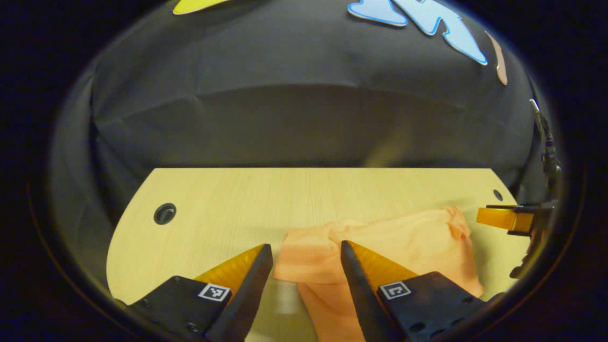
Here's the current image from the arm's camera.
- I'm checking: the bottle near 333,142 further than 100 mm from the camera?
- There isn't a bottle in this view.
